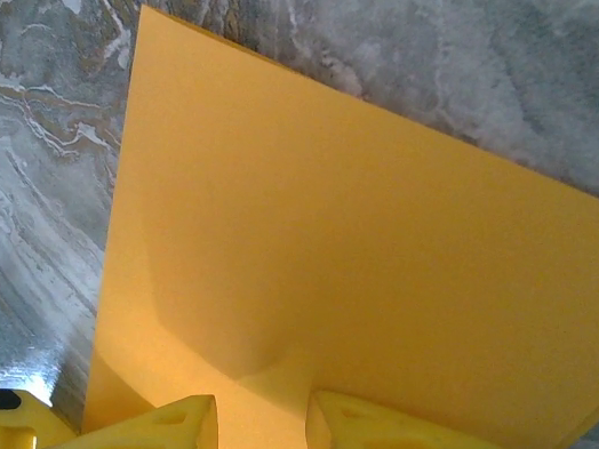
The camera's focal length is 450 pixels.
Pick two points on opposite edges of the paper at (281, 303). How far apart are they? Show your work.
Real span ~ 10.2 cm
Edge pixels: (108, 230), (585, 432)
Apparent span = sqrt((585 - 108)**2 + (432 - 230)**2) = 518 px
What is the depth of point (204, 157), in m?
0.089
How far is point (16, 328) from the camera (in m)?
0.158
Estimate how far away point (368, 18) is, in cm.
6.7
